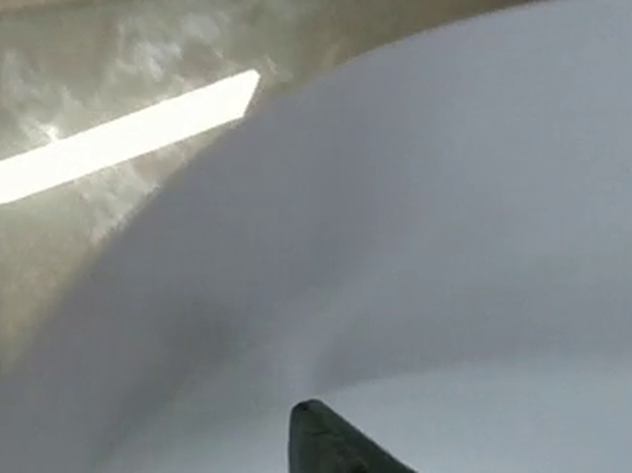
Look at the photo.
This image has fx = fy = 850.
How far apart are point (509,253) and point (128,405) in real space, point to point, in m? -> About 0.075 m.
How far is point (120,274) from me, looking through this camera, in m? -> About 0.163 m.
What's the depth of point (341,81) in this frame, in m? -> About 0.144 m.
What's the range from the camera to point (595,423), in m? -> About 0.163 m.
